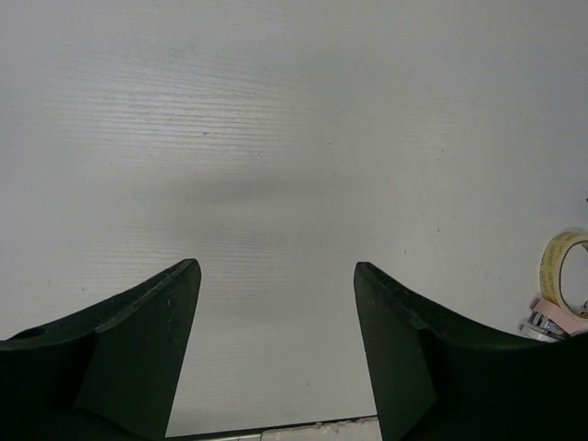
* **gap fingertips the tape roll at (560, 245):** 35 centimetres
